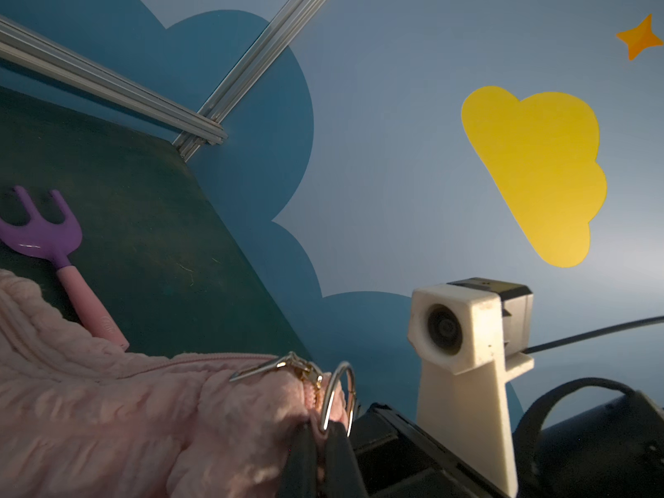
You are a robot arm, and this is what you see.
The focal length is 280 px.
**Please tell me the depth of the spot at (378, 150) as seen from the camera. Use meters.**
Close to 0.579 m.

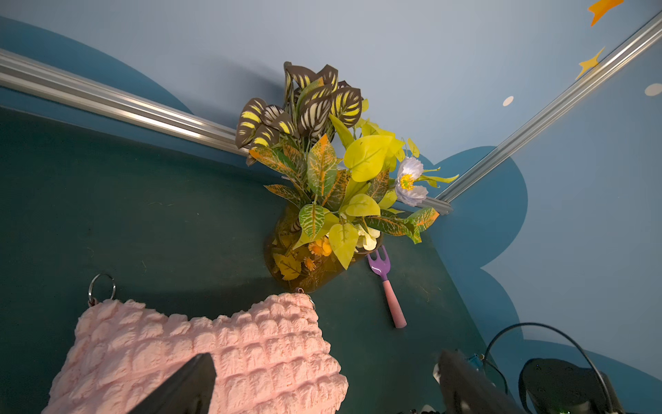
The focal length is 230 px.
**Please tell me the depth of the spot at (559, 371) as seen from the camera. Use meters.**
Close to 0.263 m.

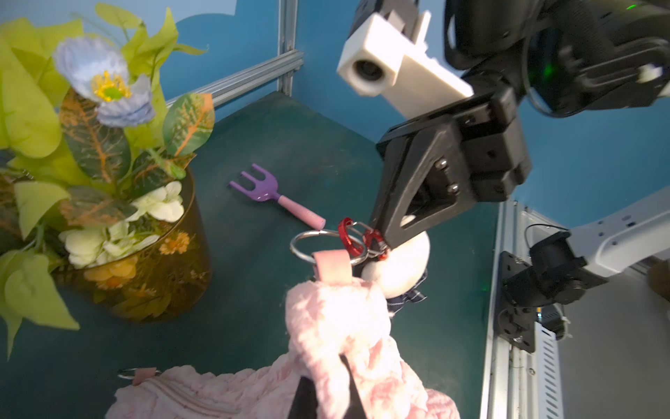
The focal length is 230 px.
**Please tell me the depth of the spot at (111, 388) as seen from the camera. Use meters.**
Close to 0.272 m.

